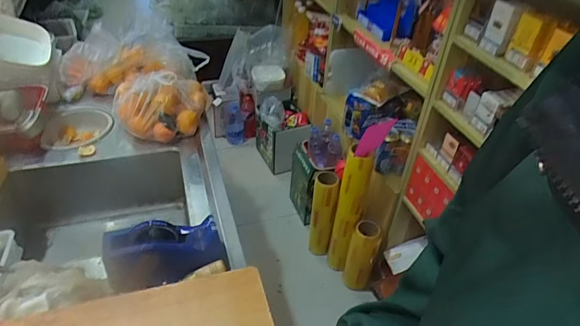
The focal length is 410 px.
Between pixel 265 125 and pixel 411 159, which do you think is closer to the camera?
pixel 411 159

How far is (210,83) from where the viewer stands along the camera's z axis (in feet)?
6.569

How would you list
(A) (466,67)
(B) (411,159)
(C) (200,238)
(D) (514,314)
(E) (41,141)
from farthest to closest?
(B) (411,159), (A) (466,67), (E) (41,141), (C) (200,238), (D) (514,314)

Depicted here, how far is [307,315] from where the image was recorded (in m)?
1.540

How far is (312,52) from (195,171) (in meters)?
0.899

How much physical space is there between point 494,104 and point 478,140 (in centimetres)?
10.7

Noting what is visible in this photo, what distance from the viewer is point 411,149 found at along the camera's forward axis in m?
1.335

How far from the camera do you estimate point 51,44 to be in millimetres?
1076

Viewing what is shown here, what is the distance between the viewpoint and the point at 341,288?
1.637 meters

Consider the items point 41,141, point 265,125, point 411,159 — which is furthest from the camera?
point 265,125

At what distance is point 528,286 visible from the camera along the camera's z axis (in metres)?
0.204

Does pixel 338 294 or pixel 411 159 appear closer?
pixel 411 159

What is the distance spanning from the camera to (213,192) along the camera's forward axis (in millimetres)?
897

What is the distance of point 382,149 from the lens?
53.55 inches

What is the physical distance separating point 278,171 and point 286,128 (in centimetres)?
22.5

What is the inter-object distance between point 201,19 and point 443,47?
1.233 m

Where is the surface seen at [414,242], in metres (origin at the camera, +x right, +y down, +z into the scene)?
(0.464, 0.296, 1.514)

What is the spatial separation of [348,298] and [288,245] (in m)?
0.330

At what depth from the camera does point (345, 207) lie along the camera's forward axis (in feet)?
4.711

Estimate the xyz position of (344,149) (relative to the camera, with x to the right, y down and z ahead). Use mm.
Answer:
(222, -53, 1648)

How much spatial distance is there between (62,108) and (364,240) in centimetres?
104.1

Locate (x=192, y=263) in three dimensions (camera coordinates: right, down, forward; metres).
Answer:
(-0.171, 0.178, 0.717)

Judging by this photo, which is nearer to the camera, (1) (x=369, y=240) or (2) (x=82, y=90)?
(2) (x=82, y=90)
